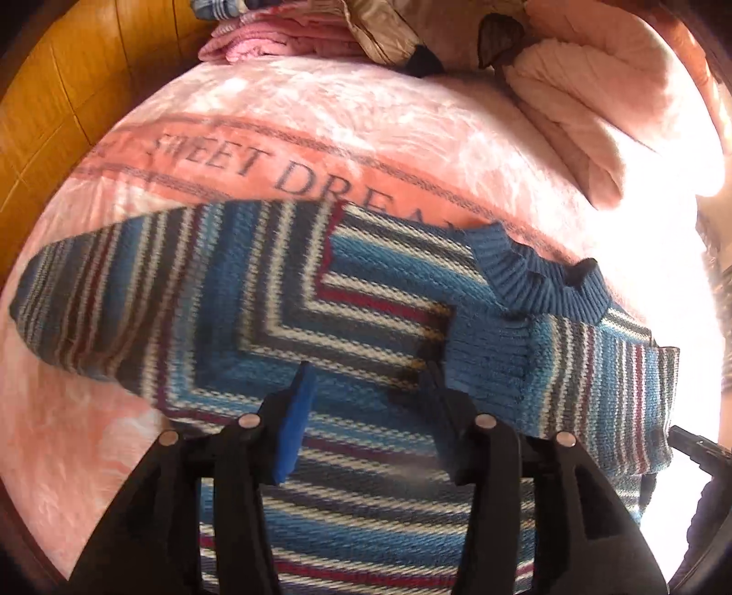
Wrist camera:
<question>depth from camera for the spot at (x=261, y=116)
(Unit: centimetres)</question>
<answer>Approximately 27.8 cm</answer>
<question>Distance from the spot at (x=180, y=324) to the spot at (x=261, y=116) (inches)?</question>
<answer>Approximately 10.6 in</answer>
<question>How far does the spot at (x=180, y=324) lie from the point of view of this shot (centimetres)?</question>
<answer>Approximately 16.8 cm</answer>
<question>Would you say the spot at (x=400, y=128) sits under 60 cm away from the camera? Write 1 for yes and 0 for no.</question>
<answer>1</answer>
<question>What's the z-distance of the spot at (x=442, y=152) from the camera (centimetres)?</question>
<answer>Approximately 29.4 cm</answer>
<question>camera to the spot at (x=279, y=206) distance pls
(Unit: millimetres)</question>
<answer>Approximately 217 mm</answer>
